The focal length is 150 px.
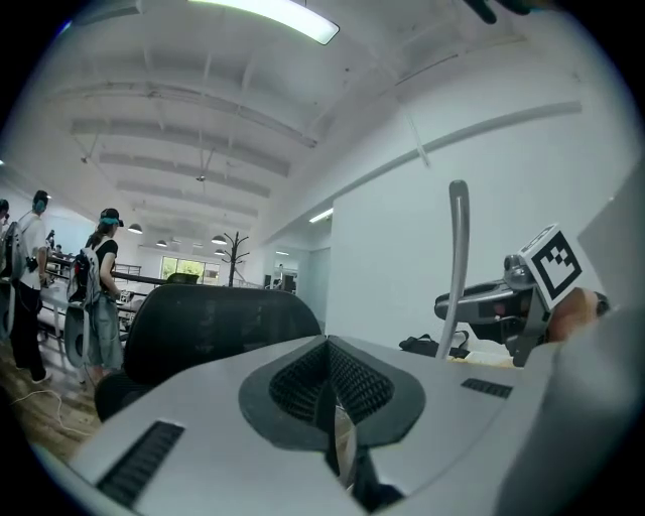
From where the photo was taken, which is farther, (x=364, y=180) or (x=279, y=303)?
(x=364, y=180)

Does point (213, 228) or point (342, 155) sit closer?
point (342, 155)

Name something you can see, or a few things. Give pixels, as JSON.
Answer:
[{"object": "hanger bar", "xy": [459, 263]}]

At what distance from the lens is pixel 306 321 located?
0.325 metres

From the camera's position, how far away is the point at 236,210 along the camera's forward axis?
14.622ft

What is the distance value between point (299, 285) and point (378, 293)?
4105 mm

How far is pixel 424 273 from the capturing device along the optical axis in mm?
827

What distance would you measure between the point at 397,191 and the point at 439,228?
1.423 ft

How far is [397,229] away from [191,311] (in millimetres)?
1132

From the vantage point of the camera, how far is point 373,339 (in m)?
1.032

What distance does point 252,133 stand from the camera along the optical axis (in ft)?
7.004

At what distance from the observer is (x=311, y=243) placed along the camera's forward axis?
4839mm

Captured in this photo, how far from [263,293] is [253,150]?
3512mm

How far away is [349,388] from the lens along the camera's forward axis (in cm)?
7.5

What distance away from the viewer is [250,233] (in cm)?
548.0

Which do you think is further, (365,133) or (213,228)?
(213,228)

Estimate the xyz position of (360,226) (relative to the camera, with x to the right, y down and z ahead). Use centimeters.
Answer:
(29.8, -28.9, 129.7)

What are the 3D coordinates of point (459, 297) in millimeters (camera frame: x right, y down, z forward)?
(172, 50, 158)
